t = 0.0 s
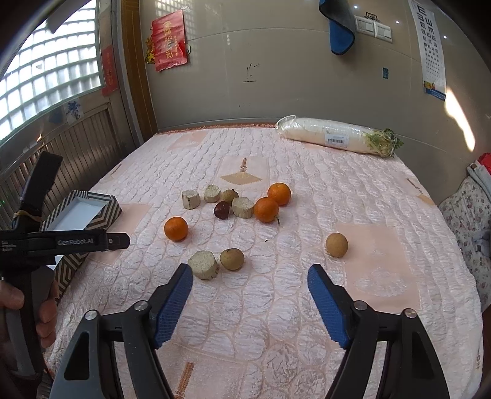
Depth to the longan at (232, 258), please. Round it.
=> ~19cm
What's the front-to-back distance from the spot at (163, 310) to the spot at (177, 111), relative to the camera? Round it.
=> ~65cm
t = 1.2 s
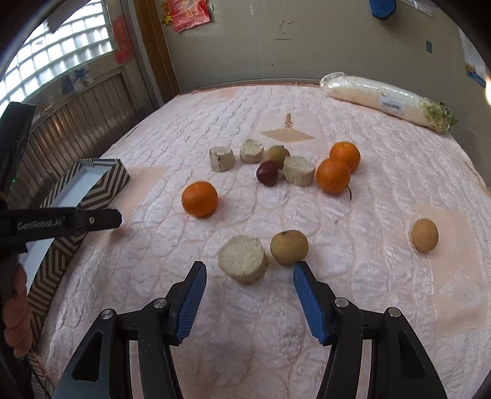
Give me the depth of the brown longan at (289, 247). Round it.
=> ~12cm
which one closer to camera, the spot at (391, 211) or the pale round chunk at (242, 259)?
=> the pale round chunk at (242, 259)
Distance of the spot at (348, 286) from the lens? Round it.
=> ~11cm
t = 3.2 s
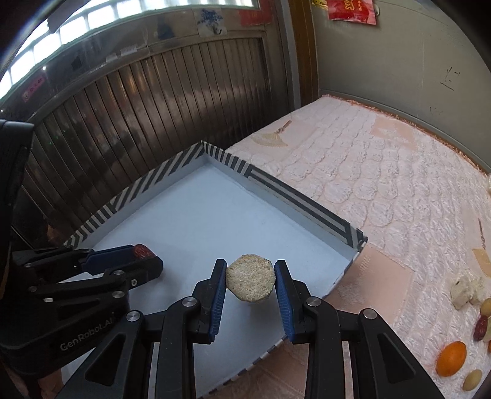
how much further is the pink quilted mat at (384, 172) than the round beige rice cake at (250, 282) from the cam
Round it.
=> ~9cm
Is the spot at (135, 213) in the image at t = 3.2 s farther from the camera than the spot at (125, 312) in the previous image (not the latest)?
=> yes
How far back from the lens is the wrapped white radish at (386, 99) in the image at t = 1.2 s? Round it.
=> ~24cm
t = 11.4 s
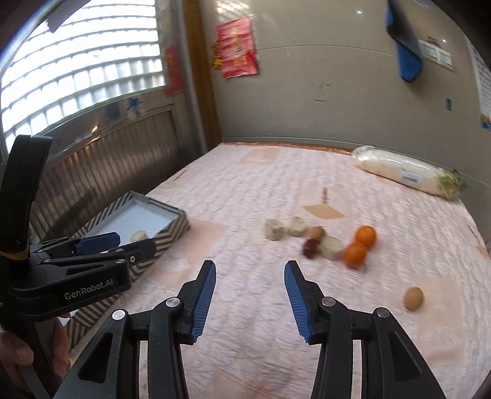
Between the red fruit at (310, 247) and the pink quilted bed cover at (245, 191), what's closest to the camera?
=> the red fruit
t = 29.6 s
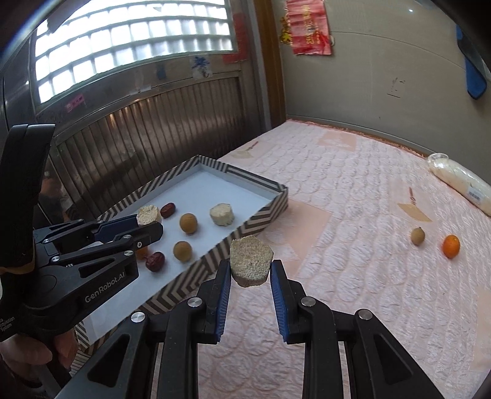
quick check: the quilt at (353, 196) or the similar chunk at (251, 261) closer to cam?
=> the similar chunk
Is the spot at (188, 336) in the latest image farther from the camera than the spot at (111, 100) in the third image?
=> no
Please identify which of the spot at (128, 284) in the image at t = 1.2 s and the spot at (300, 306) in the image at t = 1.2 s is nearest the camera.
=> the spot at (300, 306) in the image at t = 1.2 s
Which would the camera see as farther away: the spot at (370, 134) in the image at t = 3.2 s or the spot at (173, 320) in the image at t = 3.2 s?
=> the spot at (370, 134) in the image at t = 3.2 s
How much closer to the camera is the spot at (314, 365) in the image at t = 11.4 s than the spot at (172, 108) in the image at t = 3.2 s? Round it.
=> 18cm
